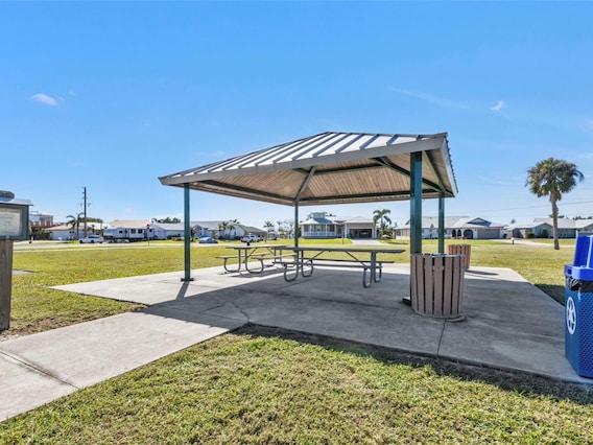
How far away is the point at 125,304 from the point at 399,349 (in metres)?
5.19

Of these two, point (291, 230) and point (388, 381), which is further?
point (291, 230)

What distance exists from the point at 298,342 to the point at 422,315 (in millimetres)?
2305

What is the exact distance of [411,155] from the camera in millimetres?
5113

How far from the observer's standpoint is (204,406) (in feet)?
7.41

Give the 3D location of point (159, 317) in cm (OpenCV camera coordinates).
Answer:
(-232, 160, 485)

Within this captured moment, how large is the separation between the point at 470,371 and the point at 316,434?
182cm

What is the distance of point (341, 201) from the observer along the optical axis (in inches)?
503

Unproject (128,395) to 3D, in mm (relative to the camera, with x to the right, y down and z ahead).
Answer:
(-1431, 1477, 2456)

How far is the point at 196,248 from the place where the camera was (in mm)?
31517

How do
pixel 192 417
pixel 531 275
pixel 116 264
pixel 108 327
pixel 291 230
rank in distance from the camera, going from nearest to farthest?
pixel 192 417, pixel 108 327, pixel 531 275, pixel 116 264, pixel 291 230

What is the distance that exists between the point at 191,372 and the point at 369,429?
1788mm

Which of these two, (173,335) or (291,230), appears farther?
(291,230)

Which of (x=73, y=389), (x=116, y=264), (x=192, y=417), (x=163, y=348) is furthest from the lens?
(x=116, y=264)

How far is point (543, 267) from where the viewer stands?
11.6 m

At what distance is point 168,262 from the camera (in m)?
14.8

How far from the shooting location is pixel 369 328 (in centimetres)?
409

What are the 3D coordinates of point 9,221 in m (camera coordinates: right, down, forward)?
(-4.37, -0.01, 4.41)

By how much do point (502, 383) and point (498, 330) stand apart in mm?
1709

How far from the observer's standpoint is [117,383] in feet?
8.67

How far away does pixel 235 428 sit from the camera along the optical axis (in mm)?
1991

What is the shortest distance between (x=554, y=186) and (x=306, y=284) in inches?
1276

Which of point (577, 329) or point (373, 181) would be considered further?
point (373, 181)
